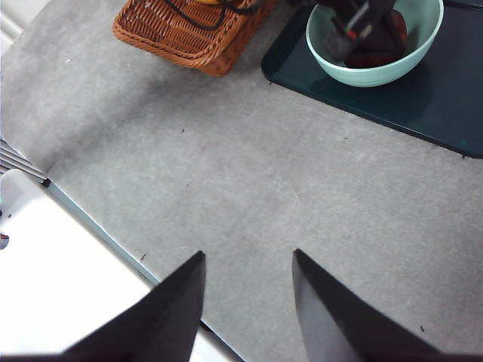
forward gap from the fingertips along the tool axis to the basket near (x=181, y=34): 42 cm.
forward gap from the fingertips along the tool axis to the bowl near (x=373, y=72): 21 cm.
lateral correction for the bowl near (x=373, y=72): Right.
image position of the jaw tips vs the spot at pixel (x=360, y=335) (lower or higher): Higher.
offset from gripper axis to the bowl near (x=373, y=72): Right 11 cm, then up 5 cm.
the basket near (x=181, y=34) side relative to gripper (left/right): Left.
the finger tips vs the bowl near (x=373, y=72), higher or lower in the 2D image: Lower.
